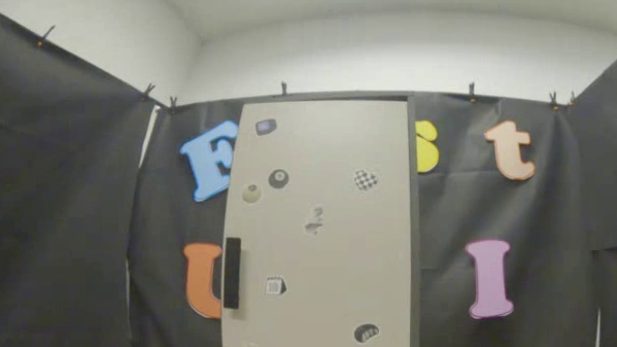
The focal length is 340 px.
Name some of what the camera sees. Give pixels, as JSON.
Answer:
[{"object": "shoe cabinet", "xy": [324, 267]}, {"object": "dark vertical handle", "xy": [232, 272]}]

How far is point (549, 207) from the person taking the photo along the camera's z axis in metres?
1.017

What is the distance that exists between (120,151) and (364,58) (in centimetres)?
163.3

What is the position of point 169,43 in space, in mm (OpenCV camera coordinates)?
(-1133, -1219, 2337)

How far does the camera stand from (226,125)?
4.714 ft

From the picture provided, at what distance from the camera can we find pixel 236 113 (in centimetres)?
146.4

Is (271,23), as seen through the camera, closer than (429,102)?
No

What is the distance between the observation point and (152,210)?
51.34 inches

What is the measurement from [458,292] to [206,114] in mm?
1350

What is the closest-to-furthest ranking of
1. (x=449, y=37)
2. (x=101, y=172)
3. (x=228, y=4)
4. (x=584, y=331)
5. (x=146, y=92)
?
(x=584, y=331) → (x=101, y=172) → (x=146, y=92) → (x=449, y=37) → (x=228, y=4)

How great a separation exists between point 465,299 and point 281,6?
2.704m

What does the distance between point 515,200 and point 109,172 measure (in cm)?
158.3

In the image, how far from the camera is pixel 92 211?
1.108 metres

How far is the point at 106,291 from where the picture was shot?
3.501 ft

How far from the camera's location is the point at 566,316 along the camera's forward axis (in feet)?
2.733

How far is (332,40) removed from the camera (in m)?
2.331

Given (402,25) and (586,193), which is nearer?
(586,193)

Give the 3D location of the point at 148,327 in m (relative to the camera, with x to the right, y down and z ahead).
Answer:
(-0.678, 0.648, 1.114)
